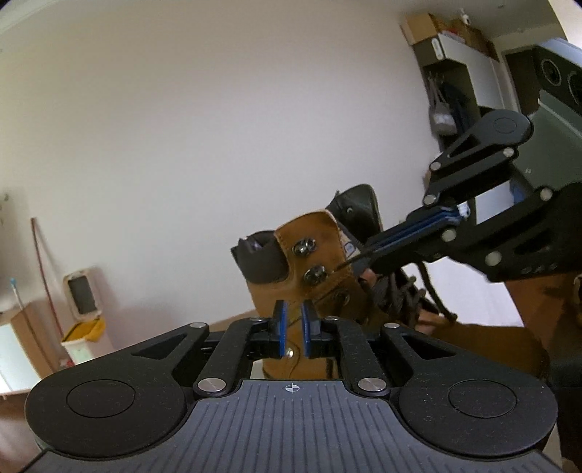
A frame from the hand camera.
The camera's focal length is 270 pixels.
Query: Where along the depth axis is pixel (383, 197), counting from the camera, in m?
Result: 2.198m
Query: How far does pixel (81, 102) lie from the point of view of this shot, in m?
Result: 1.193m
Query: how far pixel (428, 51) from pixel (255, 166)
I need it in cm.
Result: 220.8cm
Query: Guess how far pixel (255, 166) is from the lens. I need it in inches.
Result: 68.8in
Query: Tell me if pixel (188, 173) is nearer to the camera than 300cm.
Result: Yes
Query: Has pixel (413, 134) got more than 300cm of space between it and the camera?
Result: No
